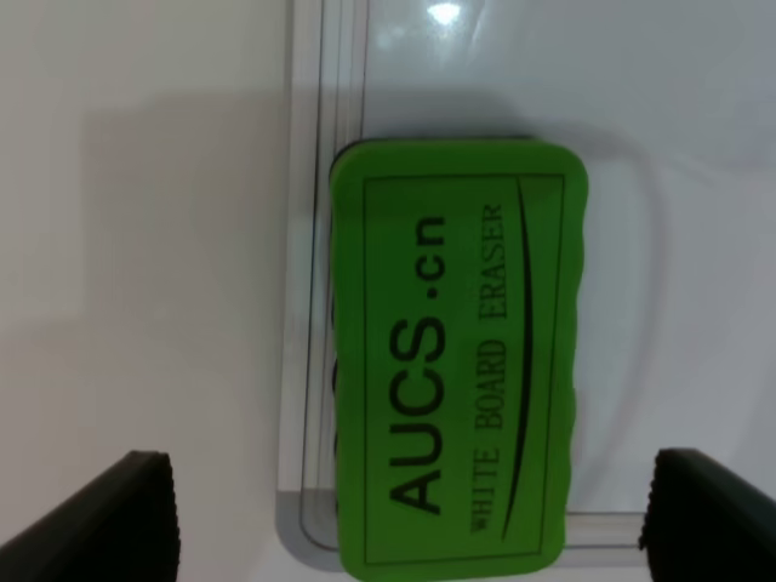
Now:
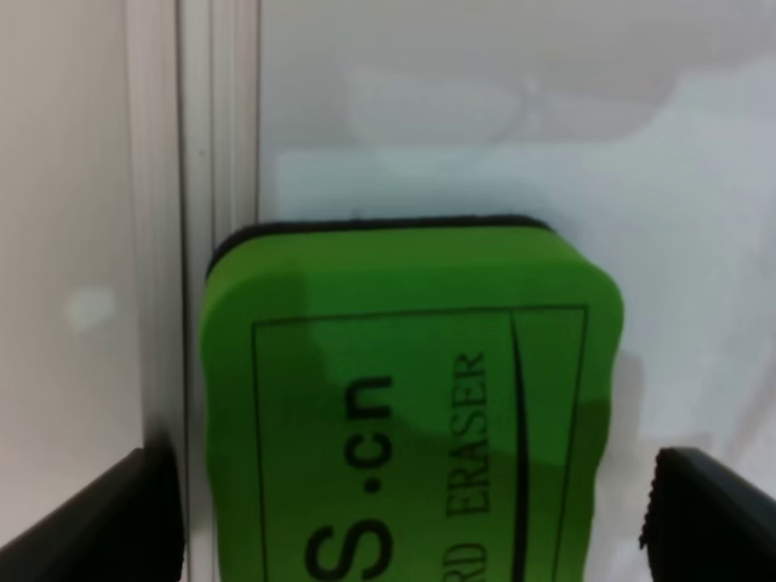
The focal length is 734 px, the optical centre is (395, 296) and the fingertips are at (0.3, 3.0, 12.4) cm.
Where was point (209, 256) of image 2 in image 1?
[332, 159]
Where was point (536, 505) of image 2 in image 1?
[537, 313]
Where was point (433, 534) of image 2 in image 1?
[471, 331]
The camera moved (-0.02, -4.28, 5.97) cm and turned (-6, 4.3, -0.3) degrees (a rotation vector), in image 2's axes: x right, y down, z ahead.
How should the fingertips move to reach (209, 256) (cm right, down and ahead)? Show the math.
Same point in image 1: (332, 159)
Lens distortion: small
Corrected for the turn = (332, 159) rotated by (6, -4.3, 0.3) degrees = (275, 75)
Shift in y = 75 - 256 = -181 px
Pixels from centre = 75 - 296 = -221 px
Depth = (focal length * move down - pixels from centre * move ahead) / shift = (734 * (-4.28) - (-221) * 5.97) / (-181) = (-3141.52 - (-1319.37)) / (-181) = -1822.15 / (-181) = 10.1 cm
Right of the camera = (x - centre x) * depth / focal length = (209 - 395) * 10.1 / 734 = -2.6 cm
Down from the camera = (y - centre y) * depth / focal length = (256 - 296) * 10.1 / 734 = -0.6 cm
Offset = (right, down, depth) - fingertips = (-2.6, -0.6, 10.1) - (0.3, 3.0, 12.4) = (-2.9, -3.6, -2.3) cm
Between the fingers? no
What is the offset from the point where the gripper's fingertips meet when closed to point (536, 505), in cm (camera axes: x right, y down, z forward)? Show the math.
Same point in image 1: (537, 313)
Lens distortion: small
Corrected for the turn = (537, 313) rotated by (6, -4.3, 0.3) degrees = (481, 237)
Shift in y = 237 - 505 = -268 px
Pixels from centre = 237 - 296 = -59 px
Depth = (focal length * move down - pixels from centre * move ahead) / shift = (734 * (-4.28) - (-59) * 5.97) / (-268) = (-3141.52 - (-352.23)) / (-268) = -2789.29 / (-268) = 10.4 cm
Right of the camera = (x - centre x) * depth / focal length = (536 - 395) * 10.4 / 734 = 2.0 cm
Down from the camera = (y - centre y) * depth / focal length = (505 - 296) * 10.4 / 734 = 3.0 cm
Offset = (right, down, depth) - fingertips = (2.0, 3.0, 10.4) - (0.3, 3.0, 12.4) = (1.7, 0.0, -2.0) cm
Between the fingers? yes
